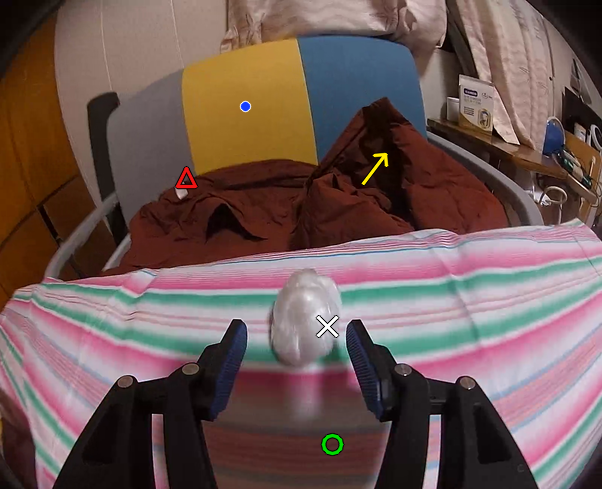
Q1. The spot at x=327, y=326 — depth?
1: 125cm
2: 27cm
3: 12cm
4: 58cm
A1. 3

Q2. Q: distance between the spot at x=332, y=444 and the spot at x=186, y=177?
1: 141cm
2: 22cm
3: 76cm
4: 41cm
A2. 3

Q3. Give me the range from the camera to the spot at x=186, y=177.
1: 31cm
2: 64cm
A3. 2

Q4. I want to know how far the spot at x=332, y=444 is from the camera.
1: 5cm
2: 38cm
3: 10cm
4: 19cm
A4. 3

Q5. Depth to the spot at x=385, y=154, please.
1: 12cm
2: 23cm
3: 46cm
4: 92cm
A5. 3

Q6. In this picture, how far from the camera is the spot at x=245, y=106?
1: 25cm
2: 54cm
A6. 2

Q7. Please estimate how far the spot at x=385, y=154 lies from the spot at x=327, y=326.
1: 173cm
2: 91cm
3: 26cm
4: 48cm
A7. 4

